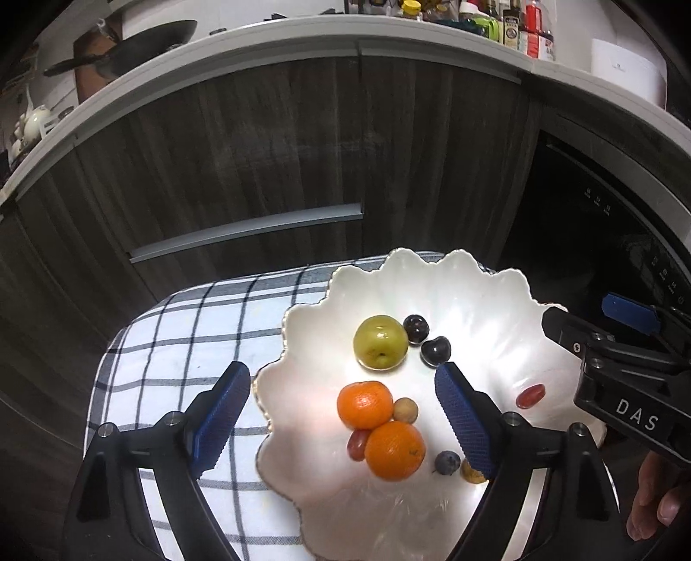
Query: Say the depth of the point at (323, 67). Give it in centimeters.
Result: Approx. 31.5 cm.
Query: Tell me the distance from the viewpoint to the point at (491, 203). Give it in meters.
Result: Approx. 0.571 m.
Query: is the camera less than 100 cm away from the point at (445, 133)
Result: Yes.
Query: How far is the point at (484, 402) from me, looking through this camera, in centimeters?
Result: Approx. 7.8 cm.
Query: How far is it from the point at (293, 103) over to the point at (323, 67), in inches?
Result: Approx. 3.3 in.
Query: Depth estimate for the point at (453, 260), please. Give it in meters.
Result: Approx. 0.248 m.
